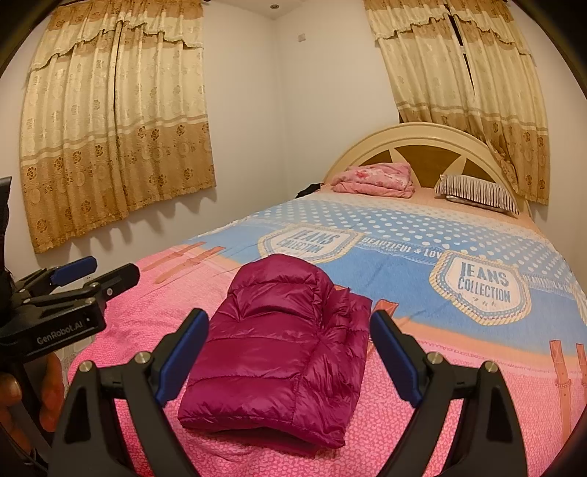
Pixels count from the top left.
Query: Which sits further from the lens, the point at column 258, row 355 or the point at column 142, row 296? Format: JSON
Result: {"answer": "point at column 142, row 296"}
Query: At which pixel can you see the arched headboard, and how far away, in inches? Format: JSON
Result: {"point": [426, 136], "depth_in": 51}
Query: Who is nearer to the camera, the point at column 390, row 292 or the point at column 291, row 123? Format: JSON
Result: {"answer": "point at column 390, row 292"}
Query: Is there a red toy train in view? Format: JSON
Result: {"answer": false}
Query: At which pixel can you see a folded pink blanket, and how far away, in inches? Format: JSON
Result: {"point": [374, 180], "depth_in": 53}
